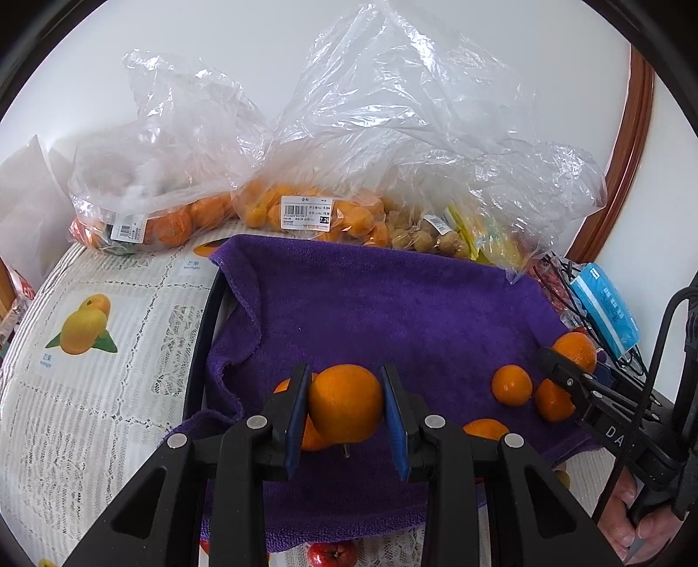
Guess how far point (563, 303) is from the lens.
26.4cm

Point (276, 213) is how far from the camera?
27.0cm

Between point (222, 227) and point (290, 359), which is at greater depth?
point (222, 227)

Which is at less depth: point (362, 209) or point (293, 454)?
point (293, 454)

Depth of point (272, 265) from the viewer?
21.5cm

